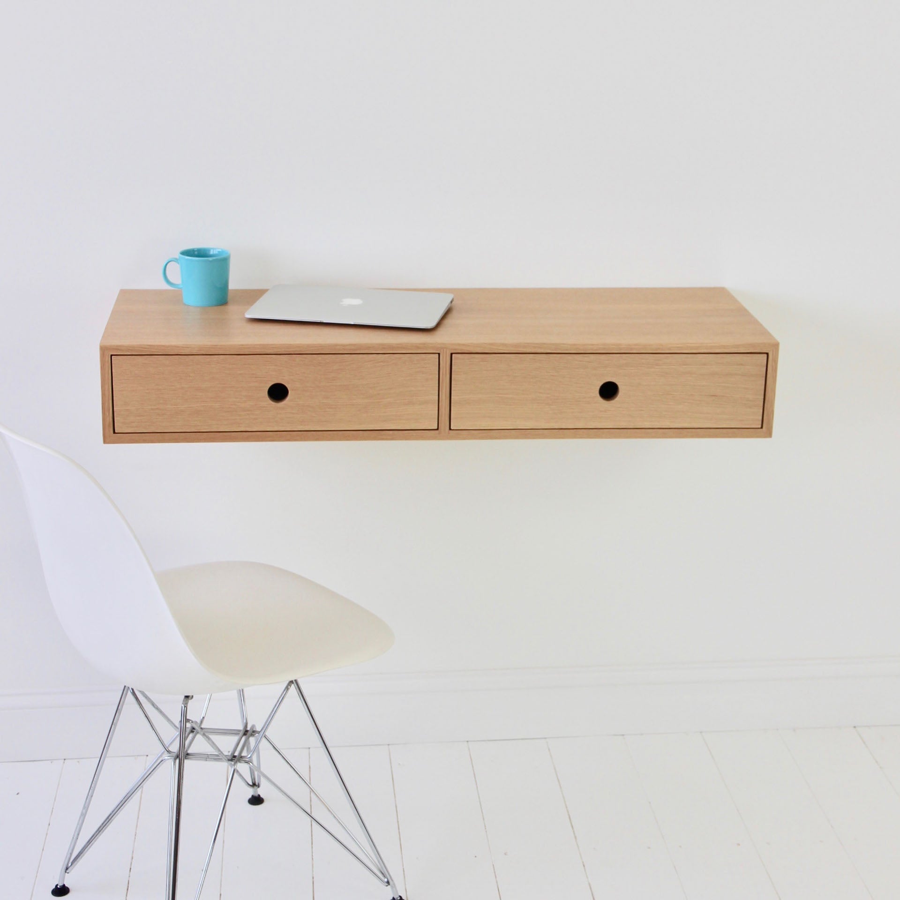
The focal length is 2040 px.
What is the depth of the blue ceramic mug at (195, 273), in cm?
319.3
